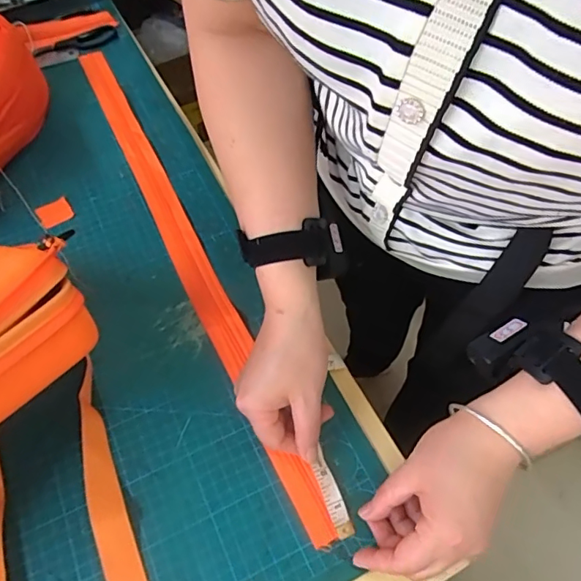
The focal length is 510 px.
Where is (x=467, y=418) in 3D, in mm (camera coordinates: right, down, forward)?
(118, 85, 340)

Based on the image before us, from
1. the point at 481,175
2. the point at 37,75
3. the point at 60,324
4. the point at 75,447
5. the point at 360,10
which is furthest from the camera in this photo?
the point at 37,75

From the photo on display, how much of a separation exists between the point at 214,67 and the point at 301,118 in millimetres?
70

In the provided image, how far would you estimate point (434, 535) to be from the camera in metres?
0.310

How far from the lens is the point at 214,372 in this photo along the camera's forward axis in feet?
1.466

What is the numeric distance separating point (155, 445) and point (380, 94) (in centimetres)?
31.9

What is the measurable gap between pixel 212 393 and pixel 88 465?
0.110 m

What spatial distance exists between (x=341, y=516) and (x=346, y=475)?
0.105 ft

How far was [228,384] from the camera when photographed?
442 millimetres

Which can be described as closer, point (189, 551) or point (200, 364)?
point (189, 551)

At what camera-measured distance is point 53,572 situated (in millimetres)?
363

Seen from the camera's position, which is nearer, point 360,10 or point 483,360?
point 360,10

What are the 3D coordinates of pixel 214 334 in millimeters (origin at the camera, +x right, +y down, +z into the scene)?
(-69, 40, 461)

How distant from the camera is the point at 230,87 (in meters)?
0.354

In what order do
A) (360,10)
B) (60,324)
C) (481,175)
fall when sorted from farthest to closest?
(60,324), (481,175), (360,10)

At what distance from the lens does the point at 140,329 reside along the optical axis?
472mm

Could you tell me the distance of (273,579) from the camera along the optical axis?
0.356m

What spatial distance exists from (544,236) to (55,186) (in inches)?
19.75

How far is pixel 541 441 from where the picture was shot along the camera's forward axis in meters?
0.325

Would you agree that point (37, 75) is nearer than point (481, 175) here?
No

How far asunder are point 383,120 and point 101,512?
337 millimetres

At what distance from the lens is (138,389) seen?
44.1cm

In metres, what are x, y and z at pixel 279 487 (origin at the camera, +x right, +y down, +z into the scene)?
(-0.008, 0.152, 0.391)
